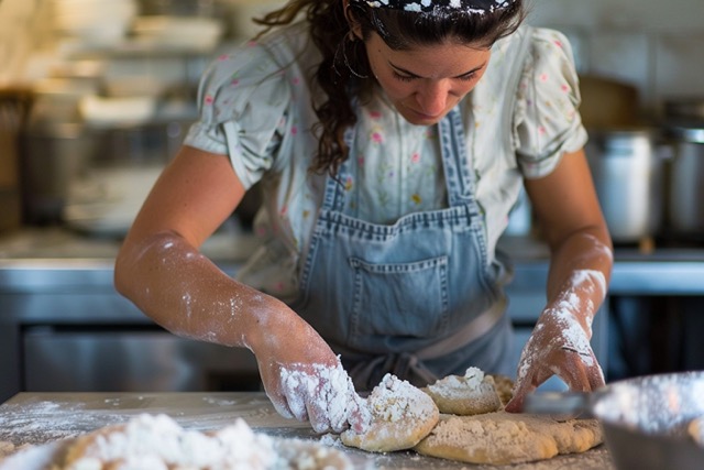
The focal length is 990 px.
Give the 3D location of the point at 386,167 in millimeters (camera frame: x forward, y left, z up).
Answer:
(1745, -61, 118)

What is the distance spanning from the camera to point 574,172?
1.77m

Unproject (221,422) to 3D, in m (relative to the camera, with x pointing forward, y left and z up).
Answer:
(1.47, 0.19, -0.28)

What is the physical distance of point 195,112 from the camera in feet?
10.7

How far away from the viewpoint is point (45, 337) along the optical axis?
103 inches

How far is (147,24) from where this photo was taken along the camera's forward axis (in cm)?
321

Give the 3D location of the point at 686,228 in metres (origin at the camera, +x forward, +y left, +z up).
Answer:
(2.98, -1.00, 0.02)

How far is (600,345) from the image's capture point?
2.60 metres

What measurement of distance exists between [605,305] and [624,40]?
1110 mm

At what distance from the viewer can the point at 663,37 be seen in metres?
3.30

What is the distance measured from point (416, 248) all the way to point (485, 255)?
136mm

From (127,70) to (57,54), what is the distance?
0.74ft

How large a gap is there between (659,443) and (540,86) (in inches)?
37.1

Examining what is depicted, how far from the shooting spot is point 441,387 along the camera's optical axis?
150 centimetres

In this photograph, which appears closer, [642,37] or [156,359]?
[156,359]

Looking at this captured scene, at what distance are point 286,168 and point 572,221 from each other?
0.52 m

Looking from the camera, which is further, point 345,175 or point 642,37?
point 642,37

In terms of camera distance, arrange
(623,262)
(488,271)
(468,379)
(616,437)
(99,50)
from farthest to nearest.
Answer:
1. (99,50)
2. (623,262)
3. (488,271)
4. (468,379)
5. (616,437)

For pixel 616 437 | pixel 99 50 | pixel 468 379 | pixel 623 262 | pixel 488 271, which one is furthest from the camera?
pixel 99 50

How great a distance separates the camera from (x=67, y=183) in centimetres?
327

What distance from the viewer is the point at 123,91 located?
10.8 feet

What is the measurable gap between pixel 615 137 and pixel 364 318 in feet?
4.43

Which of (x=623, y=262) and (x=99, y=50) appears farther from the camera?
(x=99, y=50)
